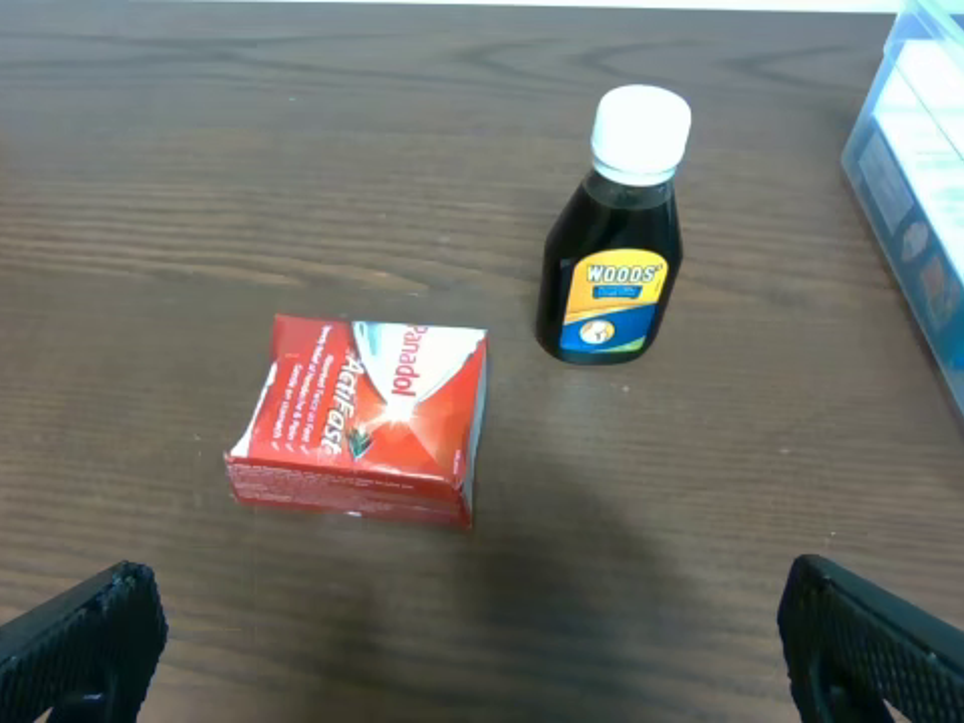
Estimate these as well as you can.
Measured left/right from the fingertips, the bottle sits 2.3 inches right.
The forward offset of the bottle from the gripper's fingertips along the gripper's pointing direction is 6.2 inches.
Measured against the claw, the red carton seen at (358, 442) lies left.
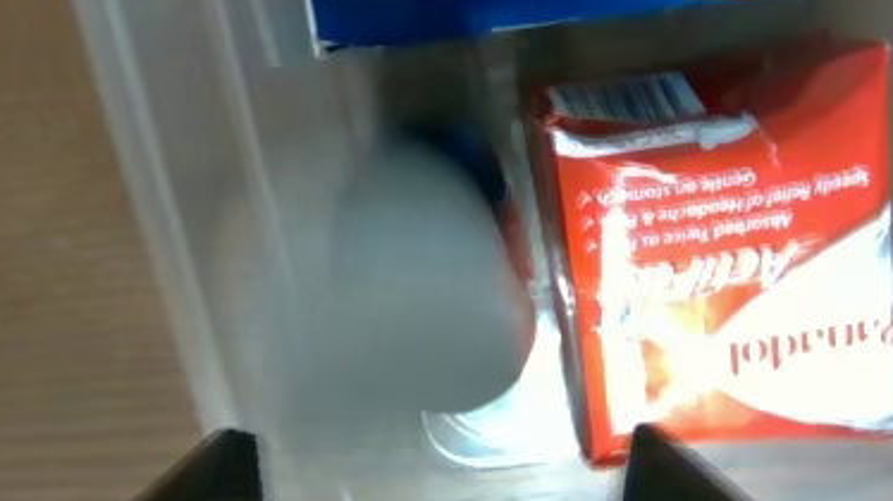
Measured left/right from the fingertips, the red carton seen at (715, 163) sits 2.2 inches right.
The forward offset of the red carton from the gripper's fingertips along the gripper's pointing direction is 2.5 inches.
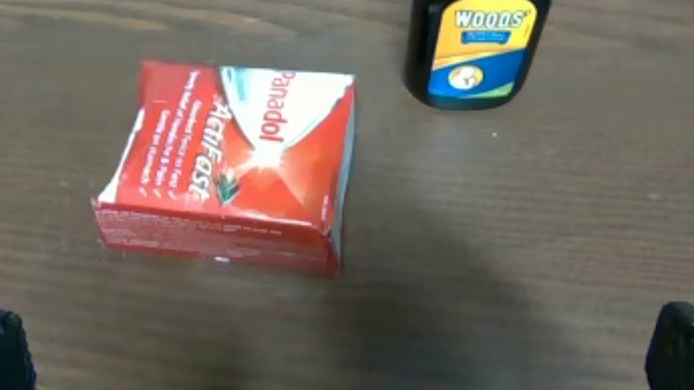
Measured left/right from the fingertips, the red carton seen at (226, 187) sits 1.3 inches left.
The forward offset of the red carton from the gripper's fingertips along the gripper's pointing direction is 4.5 inches.
